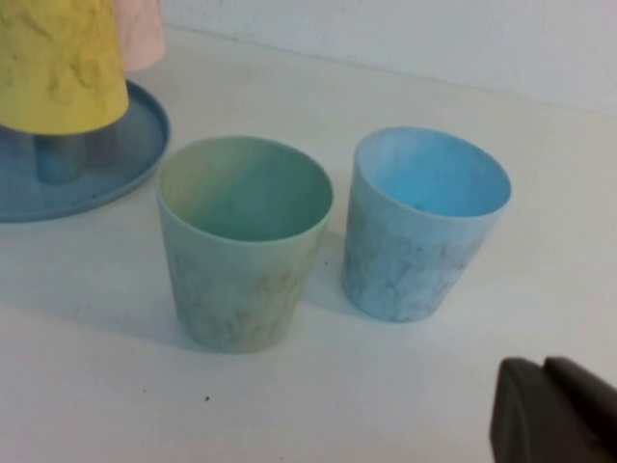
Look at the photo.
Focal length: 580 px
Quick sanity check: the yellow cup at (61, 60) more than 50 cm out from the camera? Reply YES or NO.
NO.
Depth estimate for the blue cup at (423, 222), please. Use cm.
The depth is 26.3 cm.
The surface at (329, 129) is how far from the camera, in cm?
47.6 cm from the camera.
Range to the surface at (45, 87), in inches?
Its depth is about 11.5 in.
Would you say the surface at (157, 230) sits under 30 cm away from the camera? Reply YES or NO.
NO.
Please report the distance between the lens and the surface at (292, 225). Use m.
About 0.292 m.
